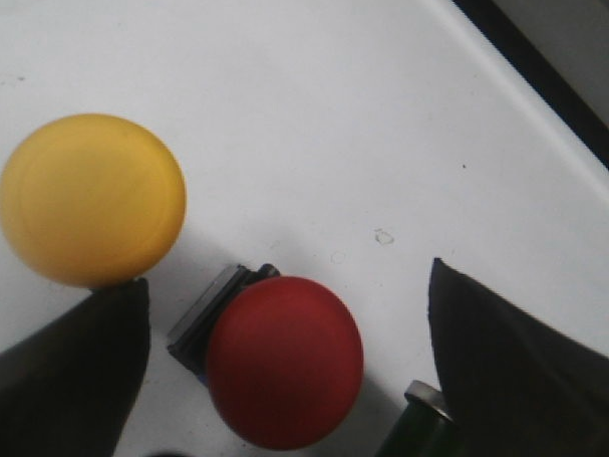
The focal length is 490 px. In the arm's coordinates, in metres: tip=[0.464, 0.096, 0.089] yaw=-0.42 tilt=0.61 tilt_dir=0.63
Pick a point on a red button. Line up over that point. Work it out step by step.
Red button: at (284, 364)
Spot straight below the gripper: (287, 336)
Error right in the picture ≈ -0.001 m
Error up in the picture ≈ -0.006 m
Picture right, in the arm's axes = (cos(yaw), sin(yaw)) = (cos(-0.42), sin(-0.42)) = (0.913, -0.408)
Picture up, in the arm's axes = (-sin(yaw), cos(yaw)) = (0.408, 0.913)
Move = error right * picture right + error up * picture up = -0.001 * (0.913, -0.408) + (-0.006) * (0.408, 0.913) = (-0.003, -0.005) m
Goal = tip + move = (0.464, 0.096) + (-0.003, -0.005) = (0.461, 0.091) m
Length of the move = sqrt((-0.003)^2 + (-0.005)^2) = 0.006 m
Lined up already (within 0.02 m)? 0.006 < 0.02, so yes
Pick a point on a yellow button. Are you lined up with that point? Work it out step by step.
Yellow button: at (92, 188)
Spot straight below the gripper: (287, 336)
Error right in the picture ≈ -0.045 m
Error up in the picture ≈ 0.031 m
Picture right, in the arm's axes = (cos(yaw), sin(yaw)) = (cos(-0.42), sin(-0.42)) = (0.913, -0.408)
Picture up, in the arm's axes = (-sin(yaw), cos(yaw)) = (0.408, 0.913)
Move = error right * picture right + error up * picture up = -0.045 * (0.913, -0.408) + 0.031 * (0.408, 0.913) = (-0.028, 0.047) m
Goal = tip + move = (0.464, 0.096) + (-0.028, 0.047) = (0.436, 0.143) m
Length of the move = sqrt((-0.028)^2 + 0.047^2) = 0.055 m
Lined up (within 0.02 m)? 0.055 >= 0.02, so no
